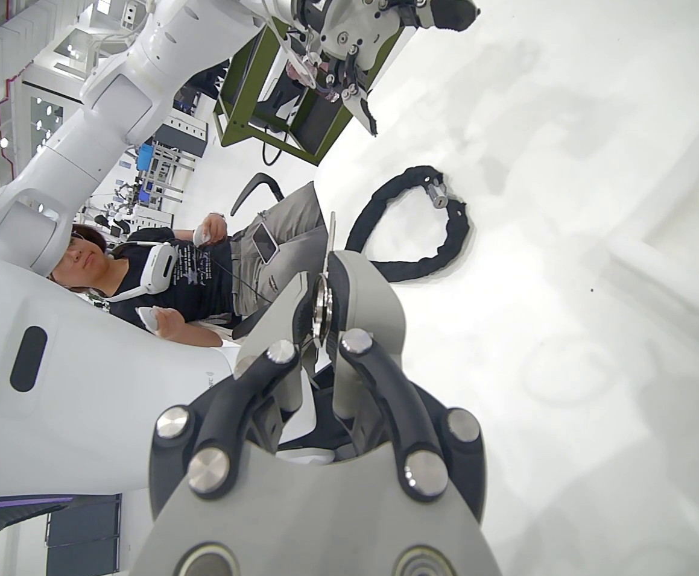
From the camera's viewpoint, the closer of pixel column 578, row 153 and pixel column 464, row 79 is pixel column 578, row 153.
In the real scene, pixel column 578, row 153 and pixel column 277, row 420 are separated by 38.7 cm, point to point.
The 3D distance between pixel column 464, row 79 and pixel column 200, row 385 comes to 60.5 cm.
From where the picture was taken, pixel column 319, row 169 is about 69.8 cm away.
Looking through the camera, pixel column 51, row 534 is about 236.4 cm away.
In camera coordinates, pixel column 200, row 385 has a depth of 41.0 cm.
